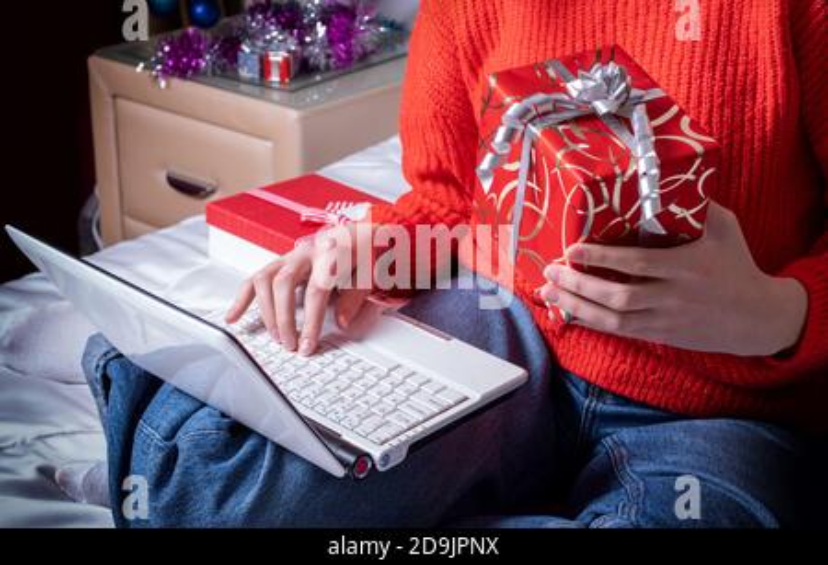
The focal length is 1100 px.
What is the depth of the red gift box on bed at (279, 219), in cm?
128.6
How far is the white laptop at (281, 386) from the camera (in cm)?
79.1
